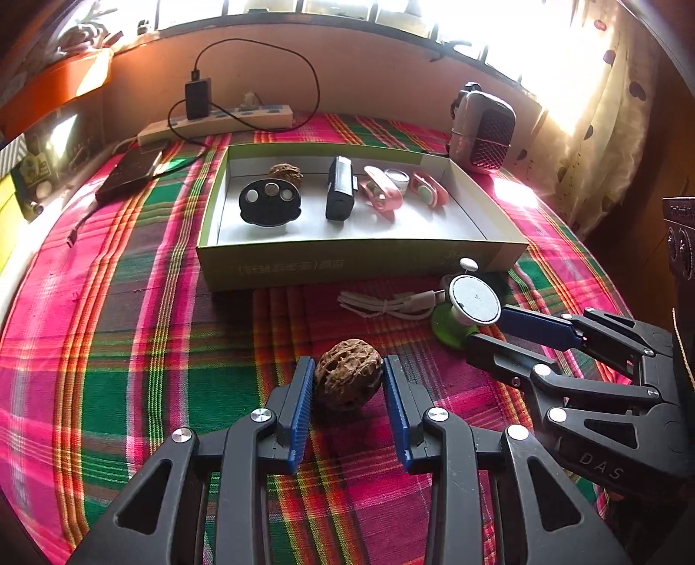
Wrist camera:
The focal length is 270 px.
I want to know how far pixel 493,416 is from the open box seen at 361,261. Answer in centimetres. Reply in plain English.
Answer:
Approximately 12.0 centimeters.
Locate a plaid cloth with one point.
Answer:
130,348
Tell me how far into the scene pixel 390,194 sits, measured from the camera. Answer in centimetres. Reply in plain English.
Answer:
Pixel 390,194 sits about 21.0 centimeters away.
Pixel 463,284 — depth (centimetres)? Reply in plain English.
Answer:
About 14.0 centimeters from the camera.
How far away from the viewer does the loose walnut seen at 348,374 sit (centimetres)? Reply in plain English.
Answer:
Its depth is about 10.4 centimeters.
